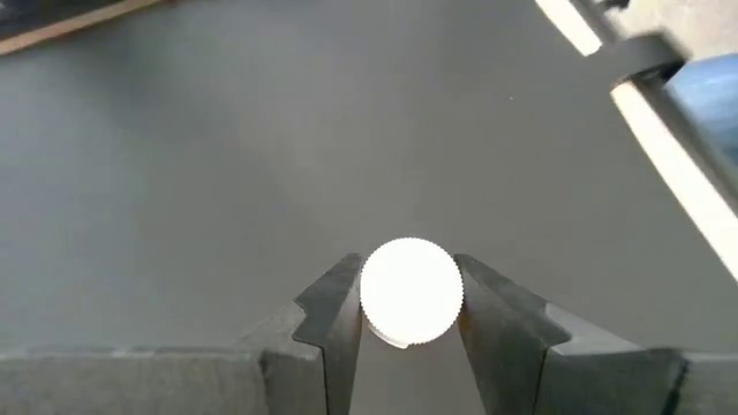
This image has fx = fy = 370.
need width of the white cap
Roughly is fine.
24 mm
